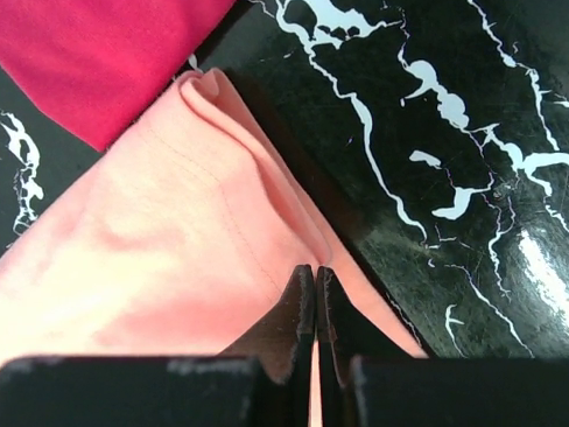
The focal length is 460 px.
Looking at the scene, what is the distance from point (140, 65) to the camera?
0.180 metres

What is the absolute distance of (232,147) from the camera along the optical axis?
17.8cm

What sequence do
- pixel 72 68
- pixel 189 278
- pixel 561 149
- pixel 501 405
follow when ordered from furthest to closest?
1. pixel 189 278
2. pixel 72 68
3. pixel 561 149
4. pixel 501 405

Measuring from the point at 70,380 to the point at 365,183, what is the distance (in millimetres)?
149

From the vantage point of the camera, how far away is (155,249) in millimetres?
209

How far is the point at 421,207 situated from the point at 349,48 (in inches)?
2.50

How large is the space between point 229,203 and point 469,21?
0.364 ft

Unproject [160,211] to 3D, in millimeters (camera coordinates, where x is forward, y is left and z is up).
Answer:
(204, 54, 1)

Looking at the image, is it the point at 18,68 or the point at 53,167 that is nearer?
the point at 18,68

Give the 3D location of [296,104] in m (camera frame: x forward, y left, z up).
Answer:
(0.174, -0.005, 0.041)

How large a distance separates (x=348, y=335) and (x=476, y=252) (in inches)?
3.85

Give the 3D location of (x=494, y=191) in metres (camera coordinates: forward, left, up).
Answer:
(0.157, -0.075, 0.008)

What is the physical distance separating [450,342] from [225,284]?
99 mm

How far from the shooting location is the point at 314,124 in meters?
0.174

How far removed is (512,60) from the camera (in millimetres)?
143

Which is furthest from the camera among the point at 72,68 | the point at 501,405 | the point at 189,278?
the point at 189,278

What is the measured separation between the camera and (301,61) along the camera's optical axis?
0.169 m

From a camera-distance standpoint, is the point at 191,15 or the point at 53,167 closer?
the point at 191,15

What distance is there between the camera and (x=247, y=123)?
0.180 m

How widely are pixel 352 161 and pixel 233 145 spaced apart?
0.046 meters

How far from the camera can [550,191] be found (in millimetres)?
151

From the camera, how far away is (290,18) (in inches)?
6.51

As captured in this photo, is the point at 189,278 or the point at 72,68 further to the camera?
the point at 189,278
